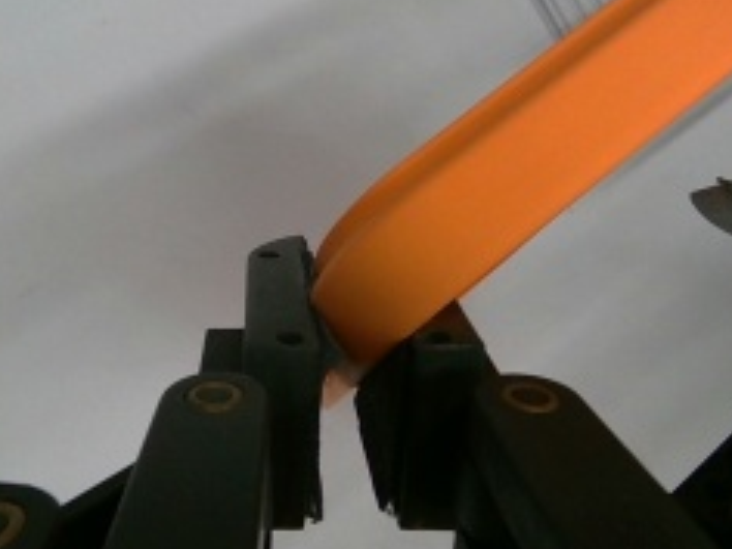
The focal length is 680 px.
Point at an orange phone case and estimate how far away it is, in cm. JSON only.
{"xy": [469, 196], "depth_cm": 8.3}
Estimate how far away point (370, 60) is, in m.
0.244
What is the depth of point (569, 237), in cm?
26.5
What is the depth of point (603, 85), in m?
0.082
